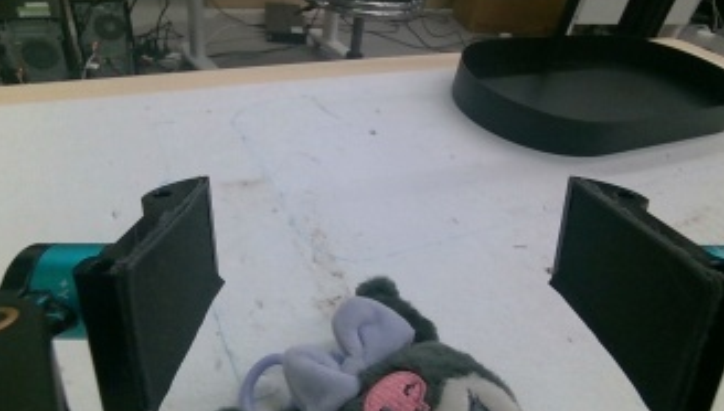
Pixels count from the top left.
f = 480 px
1. Depth check: is pixel column 575, row 71 in front of pixel column 277, row 25 from the camera's point of view?
(A) No
(B) Yes
B
2. What's the camera depth reading for pixel column 612, row 288?
(A) 0.089 metres
(B) 0.151 metres
A
3. Which lies at the greater depth: pixel column 382, row 268 or pixel column 360, row 350?
(A) pixel column 360, row 350
(B) pixel column 382, row 268
B
4. How far from the camera would you say pixel column 533, row 93 is?
(A) 0.442 metres
(B) 0.250 metres
A
5. Find the depth of pixel column 45, row 118.
(A) 0.650 metres
(B) 0.305 metres
B
